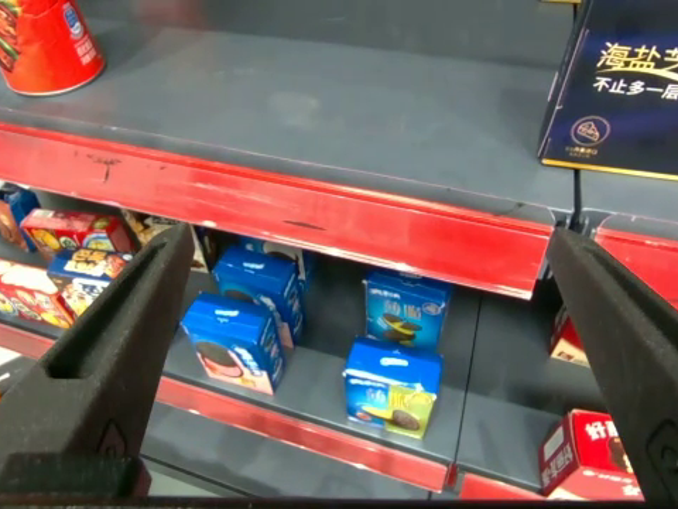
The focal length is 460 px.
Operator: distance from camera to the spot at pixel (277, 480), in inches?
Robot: Its depth is about 27.6 inches.
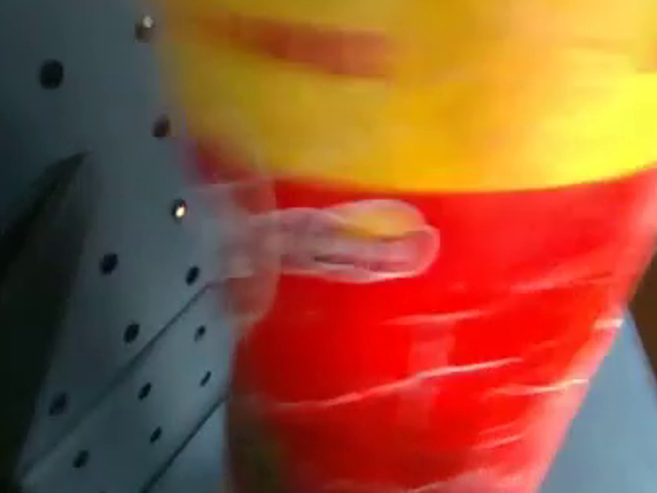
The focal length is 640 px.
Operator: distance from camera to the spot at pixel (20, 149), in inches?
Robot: Its depth is about 4.5 inches.
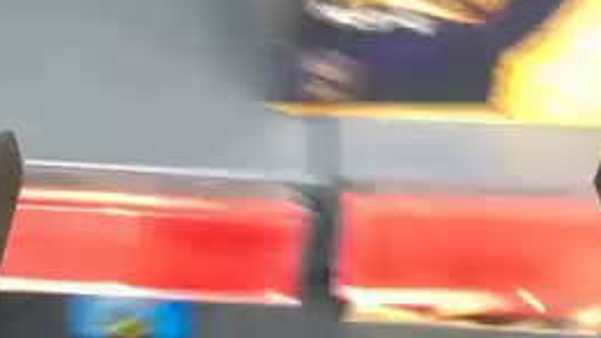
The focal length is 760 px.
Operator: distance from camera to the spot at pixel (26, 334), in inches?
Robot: Its depth is about 24.7 inches.
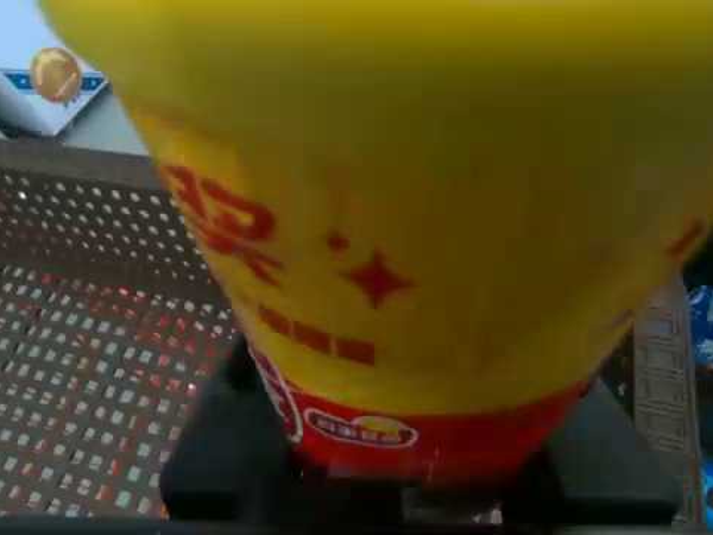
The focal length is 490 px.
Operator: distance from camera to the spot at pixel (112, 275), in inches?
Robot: Its depth is about 10.4 inches.
